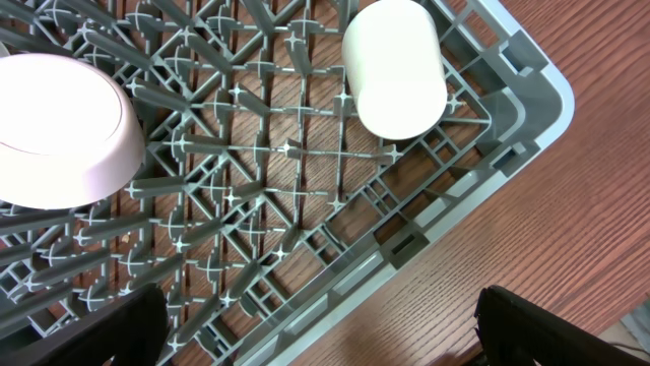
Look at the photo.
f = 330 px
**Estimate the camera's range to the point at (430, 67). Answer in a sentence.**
From where the picture was taken, the point at (430, 67) is about 20.3 cm away.

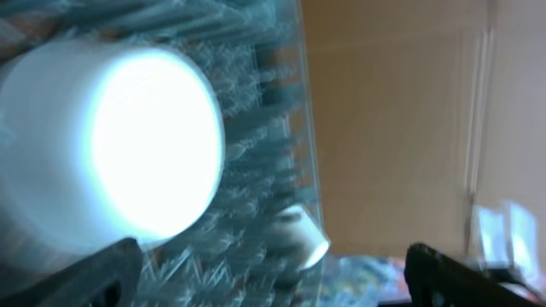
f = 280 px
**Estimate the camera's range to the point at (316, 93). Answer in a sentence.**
From where the picture was taken, the point at (316, 93) is about 72.6 cm away.

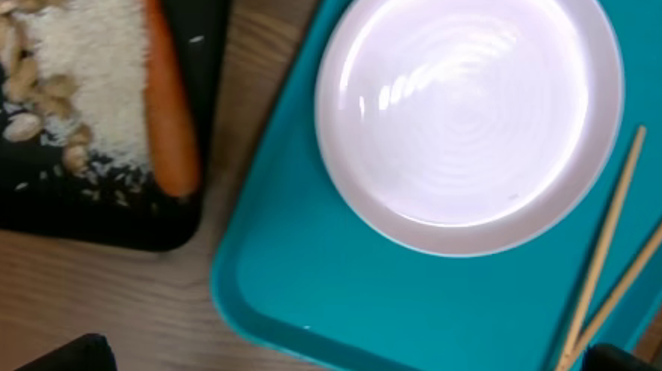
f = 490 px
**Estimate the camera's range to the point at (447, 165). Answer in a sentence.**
From where the picture was taken, the point at (447, 165) is about 31.0 cm away.

